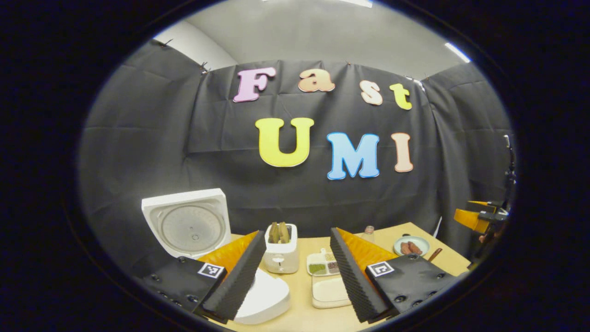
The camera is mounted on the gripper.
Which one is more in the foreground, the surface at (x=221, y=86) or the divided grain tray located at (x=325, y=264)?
the divided grain tray located at (x=325, y=264)

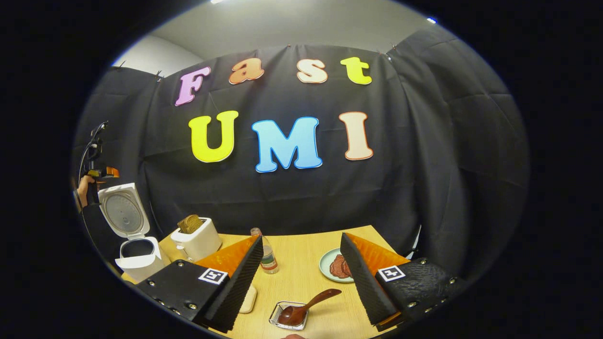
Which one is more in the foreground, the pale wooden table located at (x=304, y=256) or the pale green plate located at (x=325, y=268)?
the pale green plate

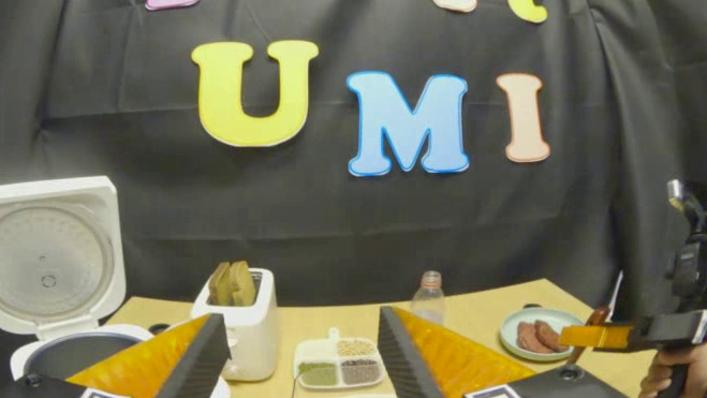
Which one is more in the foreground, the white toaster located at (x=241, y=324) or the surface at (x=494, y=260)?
the white toaster located at (x=241, y=324)

